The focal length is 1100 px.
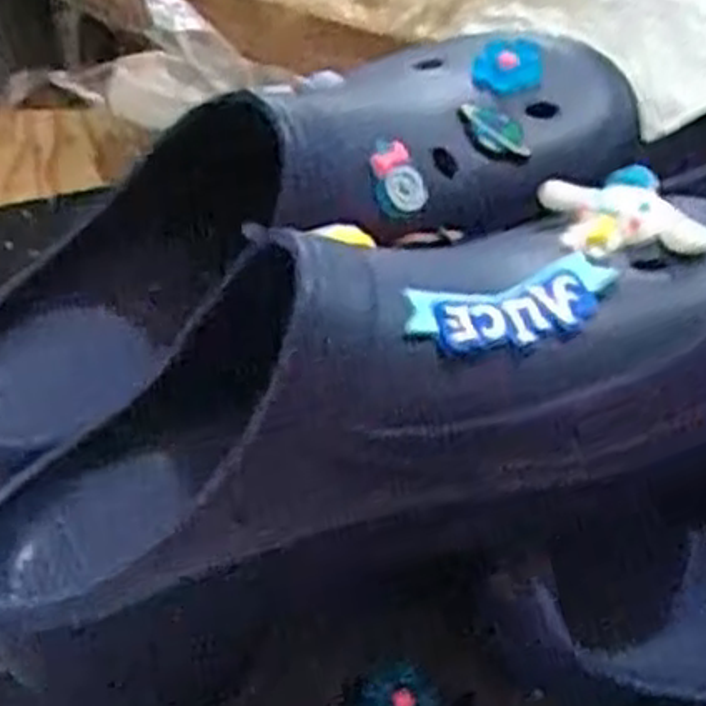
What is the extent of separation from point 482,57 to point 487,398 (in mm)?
175

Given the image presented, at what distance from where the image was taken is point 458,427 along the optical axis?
0.30 m

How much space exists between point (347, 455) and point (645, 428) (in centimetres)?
8.5

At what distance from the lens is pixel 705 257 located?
322mm

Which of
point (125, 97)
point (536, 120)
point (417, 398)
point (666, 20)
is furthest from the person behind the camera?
point (125, 97)

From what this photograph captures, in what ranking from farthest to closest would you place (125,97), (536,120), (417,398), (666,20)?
(125,97), (666,20), (536,120), (417,398)

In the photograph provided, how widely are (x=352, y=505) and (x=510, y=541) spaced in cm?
5.4

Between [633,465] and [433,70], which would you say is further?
[433,70]

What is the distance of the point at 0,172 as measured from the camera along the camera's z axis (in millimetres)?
712

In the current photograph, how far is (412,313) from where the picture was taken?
0.30 meters

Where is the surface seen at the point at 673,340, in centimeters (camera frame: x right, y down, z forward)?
(8.9, -0.3, 31.4)

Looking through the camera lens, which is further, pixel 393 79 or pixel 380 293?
pixel 393 79

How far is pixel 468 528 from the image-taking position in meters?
0.33

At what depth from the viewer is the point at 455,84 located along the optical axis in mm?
425

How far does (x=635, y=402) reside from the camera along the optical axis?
0.31m

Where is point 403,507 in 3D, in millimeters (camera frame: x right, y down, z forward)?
(14, 44, 310)

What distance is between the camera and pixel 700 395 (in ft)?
1.03

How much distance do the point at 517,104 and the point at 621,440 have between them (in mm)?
153

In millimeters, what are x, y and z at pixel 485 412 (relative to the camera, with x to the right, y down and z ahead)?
(36, 17, 306)

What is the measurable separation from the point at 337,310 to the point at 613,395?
0.266 feet

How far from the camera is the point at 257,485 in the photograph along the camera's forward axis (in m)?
0.30

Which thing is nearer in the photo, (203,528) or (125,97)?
(203,528)
